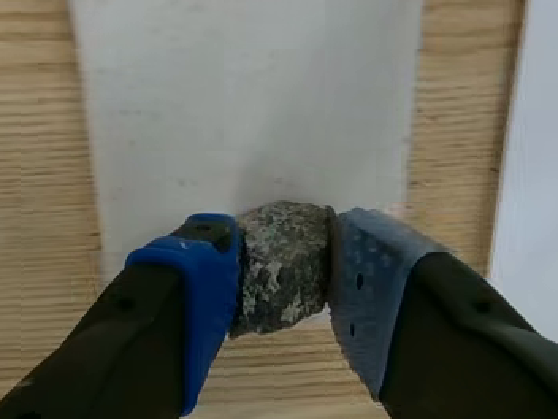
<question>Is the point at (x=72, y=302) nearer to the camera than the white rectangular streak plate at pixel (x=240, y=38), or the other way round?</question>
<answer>the white rectangular streak plate at pixel (x=240, y=38)</answer>
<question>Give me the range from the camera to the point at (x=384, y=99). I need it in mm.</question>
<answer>~115 millimetres</answer>
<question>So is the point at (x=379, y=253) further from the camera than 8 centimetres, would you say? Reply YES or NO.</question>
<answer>YES</answer>
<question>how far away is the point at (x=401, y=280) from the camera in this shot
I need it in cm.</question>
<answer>~11.5 centimetres</answer>
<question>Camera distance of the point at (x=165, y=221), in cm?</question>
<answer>~11.9 centimetres</answer>
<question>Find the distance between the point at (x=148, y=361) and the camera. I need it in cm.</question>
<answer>~9.7 centimetres</answer>
